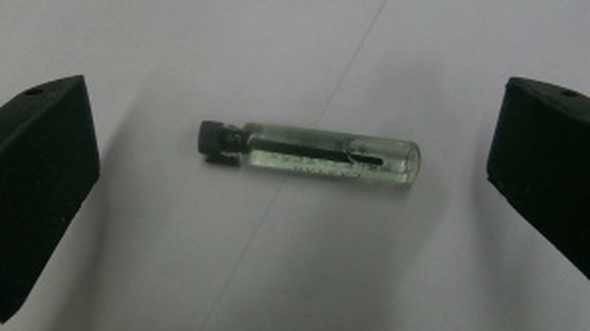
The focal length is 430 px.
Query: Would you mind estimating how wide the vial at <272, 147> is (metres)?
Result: Around 0.01 metres, I'd say.
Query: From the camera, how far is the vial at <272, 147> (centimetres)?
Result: Close to 10 centimetres.
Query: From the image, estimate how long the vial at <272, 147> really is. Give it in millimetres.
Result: It measures roughly 55 millimetres.
